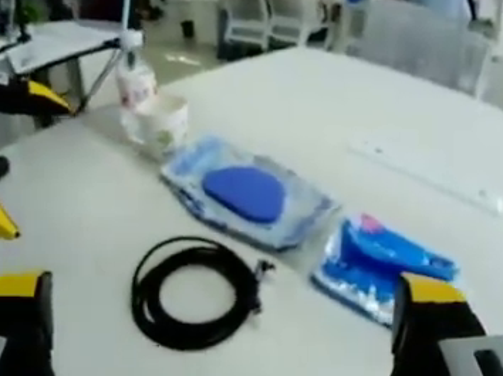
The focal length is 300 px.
Need to know the nearer one: the blue tissue pack at pixel <367, 254> or the plastic bottle. The blue tissue pack.
Set the gripper width for the paper cup: how wide is it in m? 0.069 m.
dist the paper cup at pixel <158, 119> to the plastic bottle at pixel <137, 83> in m? 0.083 m.
